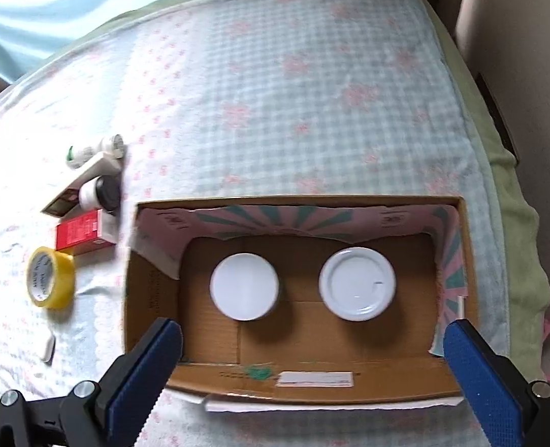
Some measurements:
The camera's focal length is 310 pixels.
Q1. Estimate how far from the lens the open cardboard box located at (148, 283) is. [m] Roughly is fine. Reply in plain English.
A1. From the lens, the open cardboard box located at (148, 283) is about 0.30 m away.

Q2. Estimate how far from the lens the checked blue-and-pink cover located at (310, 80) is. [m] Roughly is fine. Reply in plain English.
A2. From the lens, the checked blue-and-pink cover located at (310, 80) is about 0.41 m away.

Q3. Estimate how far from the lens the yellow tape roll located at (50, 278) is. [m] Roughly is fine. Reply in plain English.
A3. From the lens, the yellow tape roll located at (50, 278) is about 0.38 m away.

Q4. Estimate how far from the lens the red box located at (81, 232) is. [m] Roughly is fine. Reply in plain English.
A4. From the lens, the red box located at (81, 232) is about 0.38 m away.

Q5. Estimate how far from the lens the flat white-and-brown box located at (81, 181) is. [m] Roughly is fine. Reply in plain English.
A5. From the lens, the flat white-and-brown box located at (81, 181) is about 0.40 m away.

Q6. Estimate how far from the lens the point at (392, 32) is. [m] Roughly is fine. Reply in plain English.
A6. From the lens, the point at (392, 32) is about 0.41 m away.

